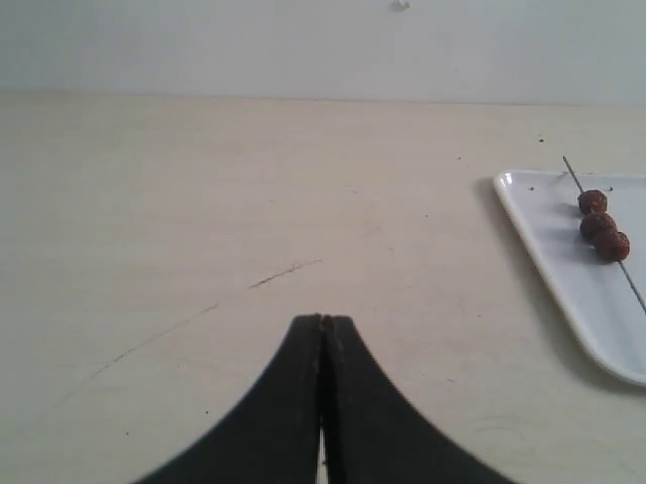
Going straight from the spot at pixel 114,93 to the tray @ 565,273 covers 57.3 cm.
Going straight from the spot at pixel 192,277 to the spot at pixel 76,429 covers 12.9 cm.
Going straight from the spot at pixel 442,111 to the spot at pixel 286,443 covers 64.5 cm.
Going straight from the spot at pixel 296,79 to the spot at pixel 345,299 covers 38.4 cm.
